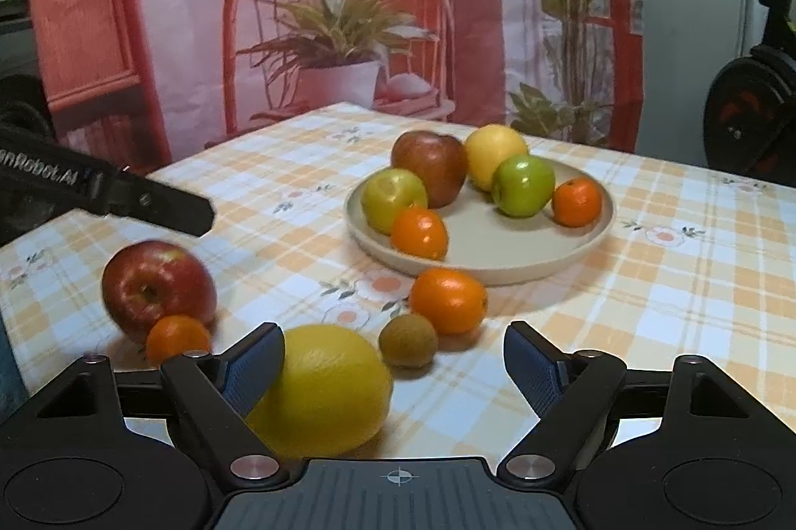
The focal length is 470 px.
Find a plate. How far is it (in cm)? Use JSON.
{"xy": [501, 250], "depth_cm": 31.1}
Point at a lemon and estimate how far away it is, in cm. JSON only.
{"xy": [326, 405], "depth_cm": 15.1}
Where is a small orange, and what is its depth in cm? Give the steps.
Pixel: (448, 297)
Edges: (419, 275), (478, 324)
Size in the image = sqrt((478 - 419)**2 + (324 - 275)**2) = 77 px
Actual size ~ 4.0 cm
Distance from the camera = focal length * actual size / size in the image = 470 * 4.0 / 77 = 24.4 cm
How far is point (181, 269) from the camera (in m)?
0.238
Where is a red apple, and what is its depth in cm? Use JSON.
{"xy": [151, 281], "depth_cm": 22.9}
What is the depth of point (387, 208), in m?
0.320
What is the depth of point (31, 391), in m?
0.207
